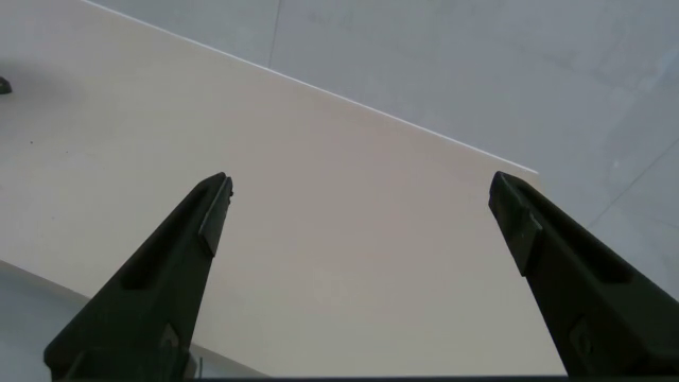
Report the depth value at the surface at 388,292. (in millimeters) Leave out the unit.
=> 335
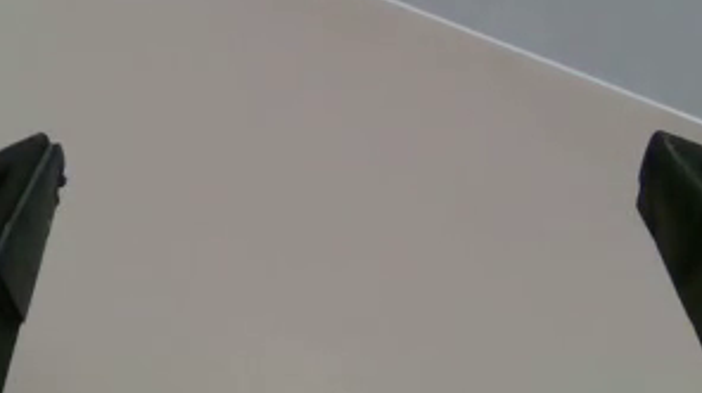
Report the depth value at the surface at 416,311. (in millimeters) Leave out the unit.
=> 374
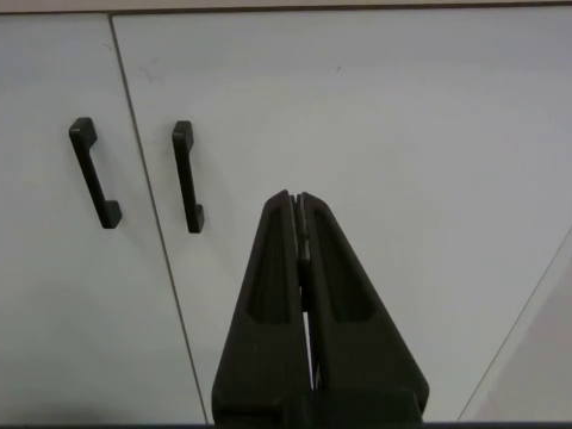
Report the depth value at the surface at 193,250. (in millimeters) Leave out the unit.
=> 409
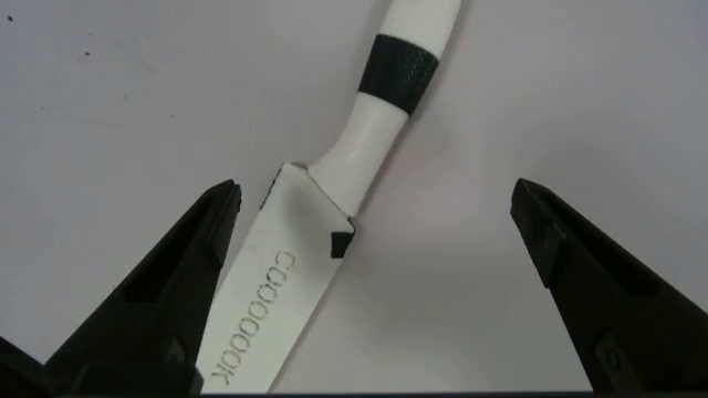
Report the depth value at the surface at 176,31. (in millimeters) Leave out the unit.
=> 137
